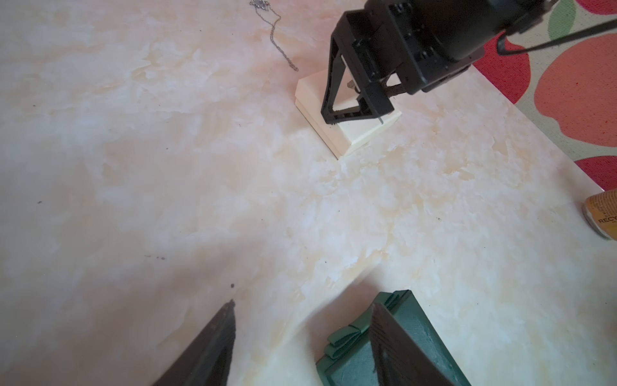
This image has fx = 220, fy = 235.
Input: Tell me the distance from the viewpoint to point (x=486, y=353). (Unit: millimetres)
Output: Maybe 196 millimetres.
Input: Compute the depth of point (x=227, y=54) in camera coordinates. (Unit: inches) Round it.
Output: It's roughly 10 inches from the lens.
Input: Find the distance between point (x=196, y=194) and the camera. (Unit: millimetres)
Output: Roughly 187 millimetres.
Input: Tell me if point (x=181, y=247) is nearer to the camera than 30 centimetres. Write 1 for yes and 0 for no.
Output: 1
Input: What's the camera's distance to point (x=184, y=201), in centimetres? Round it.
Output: Looks like 18 centimetres.
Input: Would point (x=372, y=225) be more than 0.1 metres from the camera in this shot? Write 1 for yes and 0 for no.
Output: 1
